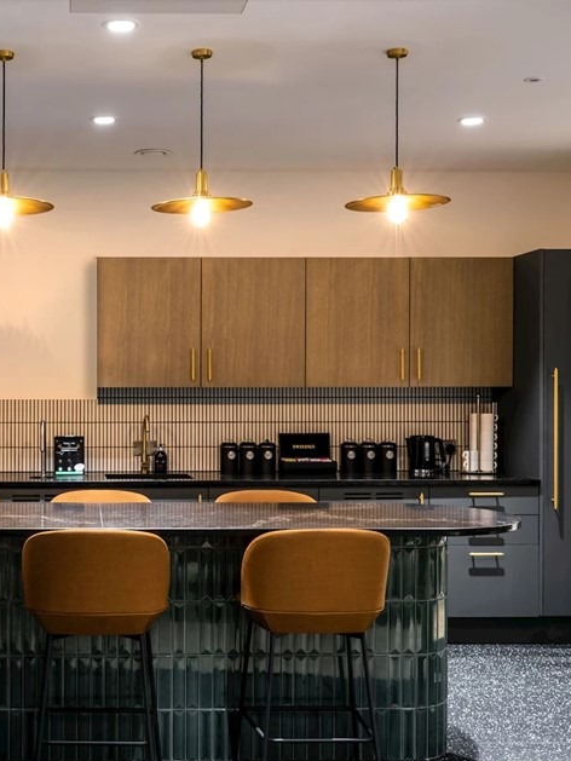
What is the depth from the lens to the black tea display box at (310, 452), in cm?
645.3
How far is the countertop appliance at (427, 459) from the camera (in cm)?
648.0
